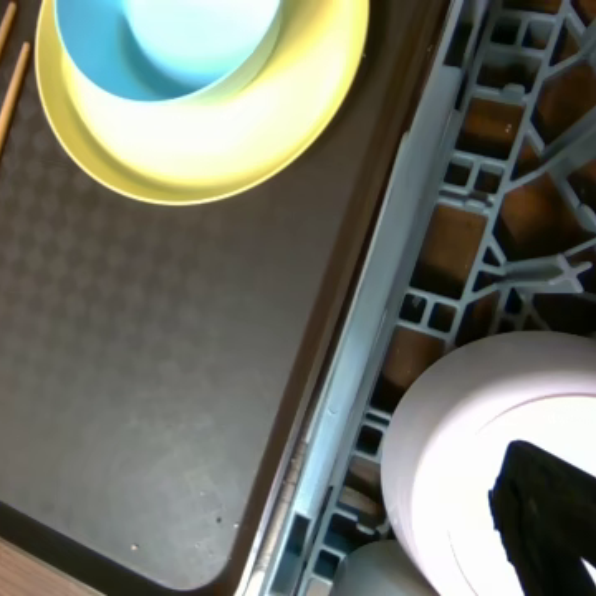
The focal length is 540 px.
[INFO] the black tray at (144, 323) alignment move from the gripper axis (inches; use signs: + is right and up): (-2, -3)
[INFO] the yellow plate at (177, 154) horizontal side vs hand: left
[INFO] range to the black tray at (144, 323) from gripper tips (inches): 9
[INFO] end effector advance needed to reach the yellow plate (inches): 9
